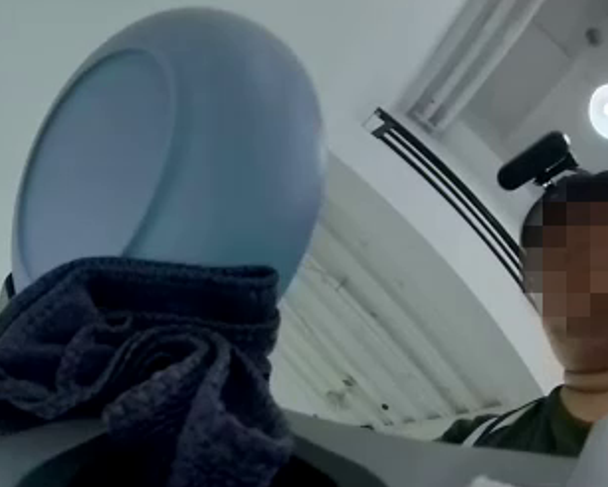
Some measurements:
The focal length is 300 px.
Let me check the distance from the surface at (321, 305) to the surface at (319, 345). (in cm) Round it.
The distance is about 43 centimeters.
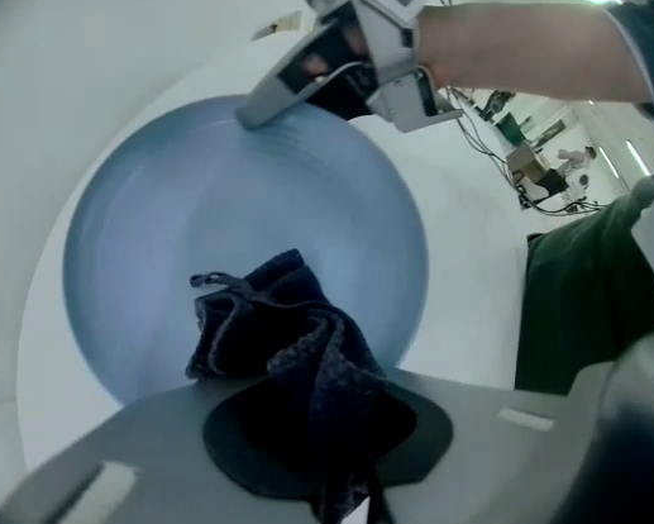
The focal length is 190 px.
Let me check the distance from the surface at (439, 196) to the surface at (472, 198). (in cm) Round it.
The distance is about 8 centimeters.
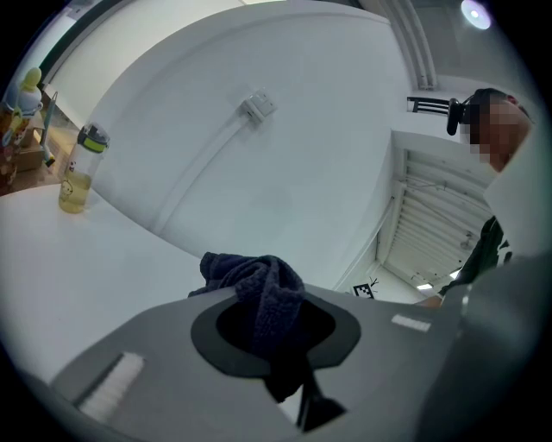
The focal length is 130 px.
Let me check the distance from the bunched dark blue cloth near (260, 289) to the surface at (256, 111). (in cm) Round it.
The distance is about 45 centimeters.
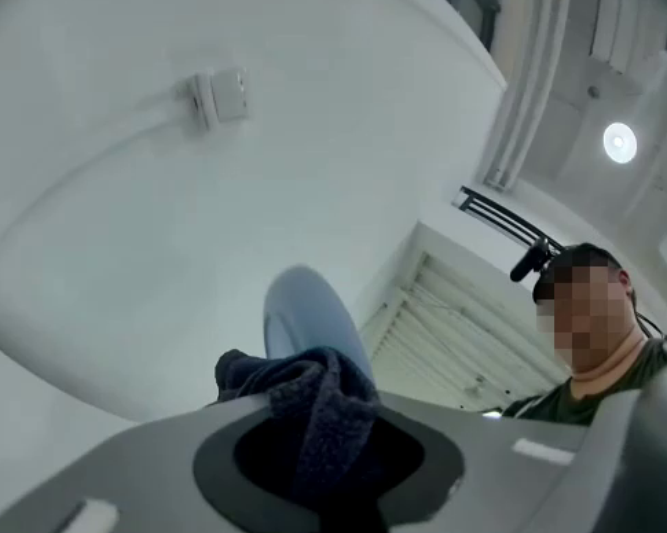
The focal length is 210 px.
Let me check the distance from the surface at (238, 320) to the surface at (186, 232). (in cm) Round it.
The distance is about 32 centimeters.
